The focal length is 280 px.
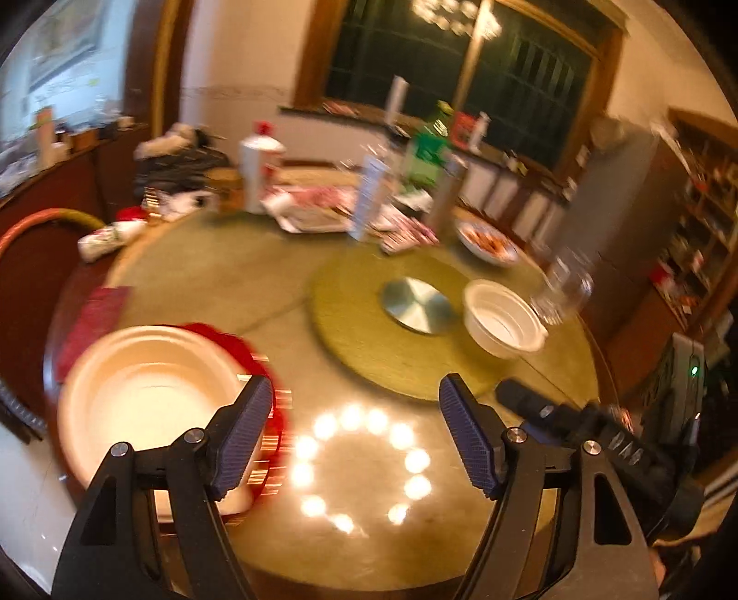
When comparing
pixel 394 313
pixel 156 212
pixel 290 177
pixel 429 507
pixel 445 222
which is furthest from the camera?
pixel 290 177

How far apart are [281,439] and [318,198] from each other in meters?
0.513

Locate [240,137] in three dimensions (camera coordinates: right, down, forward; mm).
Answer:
(-730, -1049, 1486)

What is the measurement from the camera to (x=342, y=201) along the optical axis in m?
0.633

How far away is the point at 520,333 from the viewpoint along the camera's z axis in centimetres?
42.0

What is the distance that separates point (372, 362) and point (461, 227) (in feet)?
1.615

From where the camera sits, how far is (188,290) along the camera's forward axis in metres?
0.381

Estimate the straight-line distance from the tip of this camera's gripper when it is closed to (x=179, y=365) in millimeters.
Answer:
161

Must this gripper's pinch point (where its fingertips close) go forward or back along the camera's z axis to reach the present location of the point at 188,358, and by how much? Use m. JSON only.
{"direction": "forward", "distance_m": 0.068}

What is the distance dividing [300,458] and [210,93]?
201.1 cm

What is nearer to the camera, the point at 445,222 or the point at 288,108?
the point at 445,222

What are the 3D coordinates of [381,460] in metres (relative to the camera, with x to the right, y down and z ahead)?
(0.028, 0.171, 0.275)

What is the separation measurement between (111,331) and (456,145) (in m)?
1.786

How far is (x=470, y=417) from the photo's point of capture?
3.38 inches

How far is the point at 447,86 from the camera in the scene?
130.2 cm

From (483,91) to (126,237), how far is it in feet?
6.303

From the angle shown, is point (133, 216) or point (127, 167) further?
point (127, 167)

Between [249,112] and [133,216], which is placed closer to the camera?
[133,216]

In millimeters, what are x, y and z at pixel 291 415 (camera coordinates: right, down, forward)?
(-70, 125, 292)

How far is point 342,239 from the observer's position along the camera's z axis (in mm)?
547

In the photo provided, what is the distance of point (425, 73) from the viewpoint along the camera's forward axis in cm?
127.6

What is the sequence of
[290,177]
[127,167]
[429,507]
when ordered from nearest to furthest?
[429,507], [290,177], [127,167]

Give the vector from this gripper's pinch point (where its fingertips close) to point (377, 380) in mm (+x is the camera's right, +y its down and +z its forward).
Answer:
(26, 57, 199)

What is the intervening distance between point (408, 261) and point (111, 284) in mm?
548

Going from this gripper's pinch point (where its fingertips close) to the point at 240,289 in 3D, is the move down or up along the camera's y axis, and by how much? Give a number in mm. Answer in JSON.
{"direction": "up", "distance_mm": 56}

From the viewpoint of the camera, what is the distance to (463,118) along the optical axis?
4.426 feet

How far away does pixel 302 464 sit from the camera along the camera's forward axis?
0.836 ft
